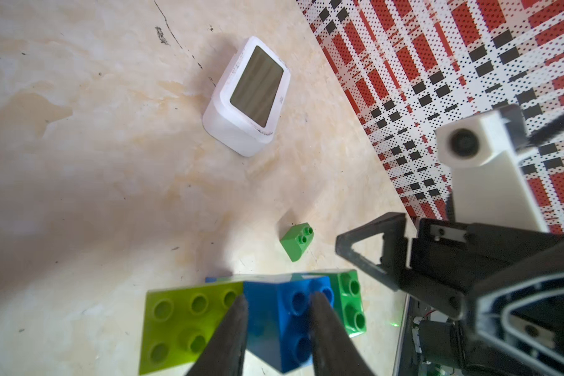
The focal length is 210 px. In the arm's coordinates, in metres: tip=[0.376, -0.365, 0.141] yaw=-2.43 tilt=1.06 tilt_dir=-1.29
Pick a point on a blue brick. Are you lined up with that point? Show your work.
Blue brick: pixel (279, 342)
Going straight down, the gripper lands at: (277, 305)
Error right in the image ≈ -0.003 m
Error up in the image ≈ -0.012 m
Image right, in the arm's axes = (cos(yaw), sin(yaw)) = (cos(-2.43), sin(-2.43)) = (-0.757, -0.653)
Image up, in the arm's axes = (-sin(yaw), cos(yaw)) = (0.653, -0.757)
Move = error right · image right + error up · image up = -0.003 · (-0.757, -0.653) + (-0.012) · (0.653, -0.757) = (-0.006, 0.011) m
Target = tip + move = (0.376, -0.365) + (-0.006, 0.011) = (0.370, -0.354) m
Distance to move = √((-0.006)² + 0.011²) = 0.013 m
Lined up (within 0.02 m)? 0.013 < 0.02, so yes
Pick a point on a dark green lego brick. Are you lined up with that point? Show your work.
Dark green lego brick: pixel (344, 278)
Going straight down, the gripper lands at: (277, 305)
Error right in the image ≈ 0.050 m
Error up in the image ≈ 0.012 m
Image right, in the arm's axes = (cos(yaw), sin(yaw)) = (cos(-2.43), sin(-2.43)) = (-0.757, -0.653)
Image up, in the arm's axes = (-sin(yaw), cos(yaw)) = (0.653, -0.757)
Move = error right · image right + error up · image up = 0.050 · (-0.757, -0.653) + 0.012 · (0.653, -0.757) = (-0.030, -0.042) m
Target = tip + move = (0.376, -0.365) + (-0.030, -0.042) = (0.346, -0.407) m
Distance to move = √((-0.030)² + (-0.042)²) = 0.052 m
Lined up (within 0.02 m)? 0.052 ≥ 0.02, so no
